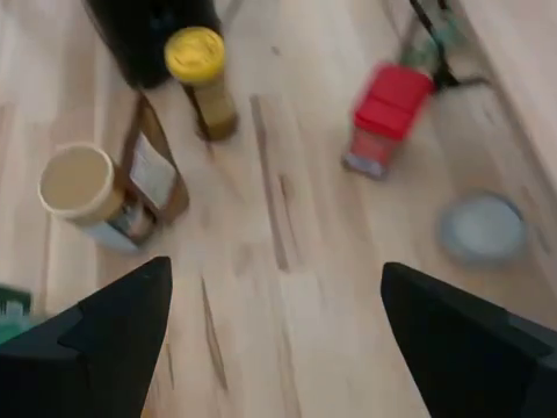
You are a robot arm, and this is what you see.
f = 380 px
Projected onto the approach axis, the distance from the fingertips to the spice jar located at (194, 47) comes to 23.7 cm.
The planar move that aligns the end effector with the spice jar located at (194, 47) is 5.2 cm to the left and 7.4 cm up.
